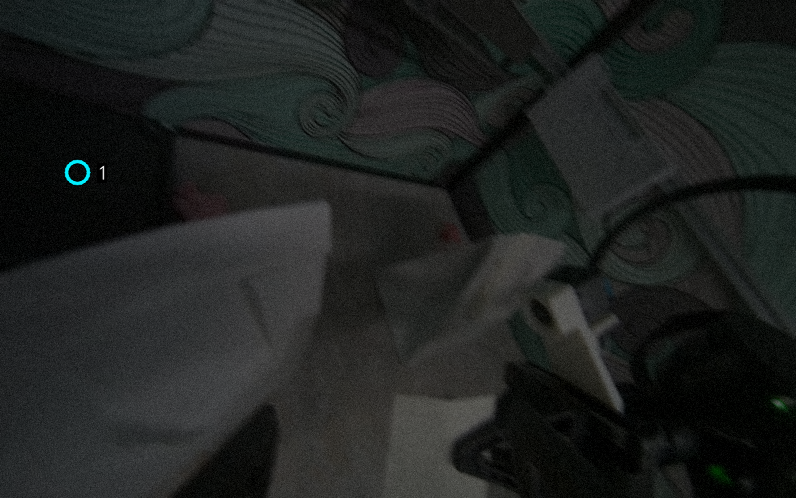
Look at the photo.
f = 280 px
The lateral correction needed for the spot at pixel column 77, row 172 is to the left.
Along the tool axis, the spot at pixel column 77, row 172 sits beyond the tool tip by 22.9 cm.
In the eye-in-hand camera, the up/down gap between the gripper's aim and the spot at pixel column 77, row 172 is 2.8 cm up.
